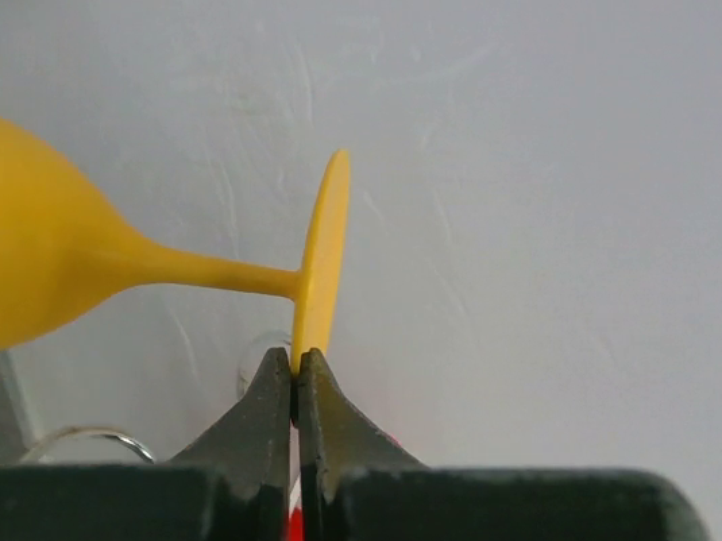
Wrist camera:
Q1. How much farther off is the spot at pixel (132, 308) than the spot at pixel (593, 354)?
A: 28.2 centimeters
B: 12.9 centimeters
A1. B: 12.9 centimeters

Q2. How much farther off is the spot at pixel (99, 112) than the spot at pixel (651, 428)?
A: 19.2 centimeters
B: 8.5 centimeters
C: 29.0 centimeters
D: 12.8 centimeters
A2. D: 12.8 centimeters

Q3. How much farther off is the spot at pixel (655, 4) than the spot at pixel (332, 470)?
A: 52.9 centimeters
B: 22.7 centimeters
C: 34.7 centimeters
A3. B: 22.7 centimeters

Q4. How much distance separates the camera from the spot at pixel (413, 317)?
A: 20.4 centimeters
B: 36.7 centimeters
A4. B: 36.7 centimeters

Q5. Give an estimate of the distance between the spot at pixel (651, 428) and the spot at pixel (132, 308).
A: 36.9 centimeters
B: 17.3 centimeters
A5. A: 36.9 centimeters

